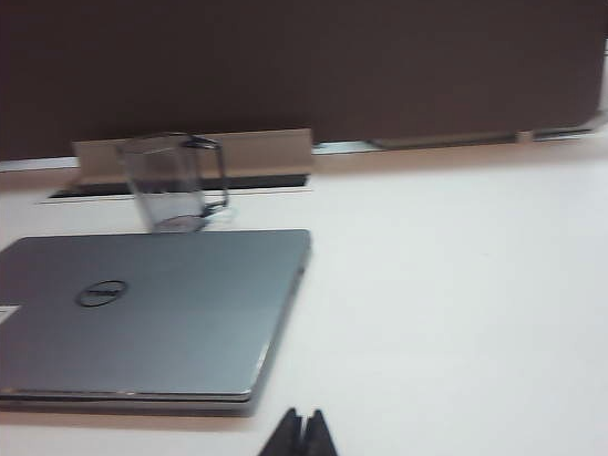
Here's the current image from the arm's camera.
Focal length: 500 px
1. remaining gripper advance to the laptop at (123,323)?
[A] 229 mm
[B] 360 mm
A
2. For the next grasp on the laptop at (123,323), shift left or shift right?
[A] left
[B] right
A
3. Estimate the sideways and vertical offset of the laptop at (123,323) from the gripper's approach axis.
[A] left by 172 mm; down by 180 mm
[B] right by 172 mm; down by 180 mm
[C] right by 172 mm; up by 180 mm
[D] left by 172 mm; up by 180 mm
A
